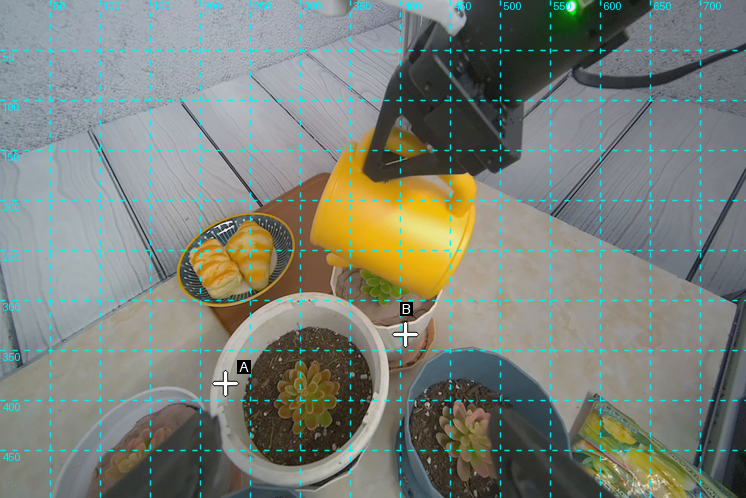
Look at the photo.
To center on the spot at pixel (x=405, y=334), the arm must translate right.
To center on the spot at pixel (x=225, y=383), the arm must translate left.
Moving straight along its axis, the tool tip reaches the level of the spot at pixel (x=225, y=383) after 5.0 inches.
